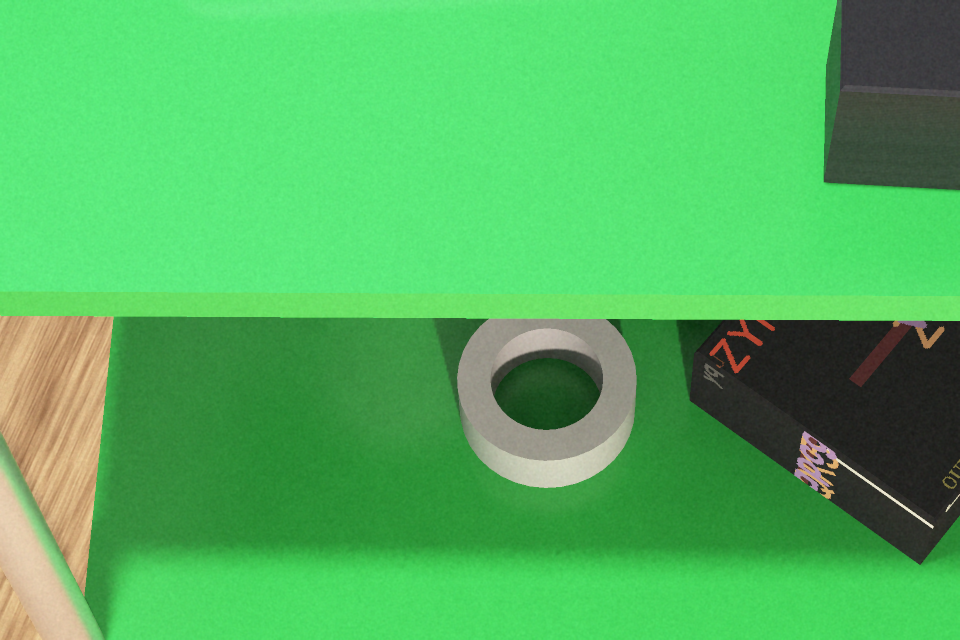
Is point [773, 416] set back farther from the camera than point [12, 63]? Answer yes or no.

Yes

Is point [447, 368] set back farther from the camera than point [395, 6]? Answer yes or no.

Yes

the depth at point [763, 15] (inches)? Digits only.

20.0

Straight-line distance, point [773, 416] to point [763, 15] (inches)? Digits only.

7.3

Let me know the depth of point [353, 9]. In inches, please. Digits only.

20.1

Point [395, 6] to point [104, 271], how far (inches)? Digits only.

3.4

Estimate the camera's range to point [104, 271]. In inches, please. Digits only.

19.1

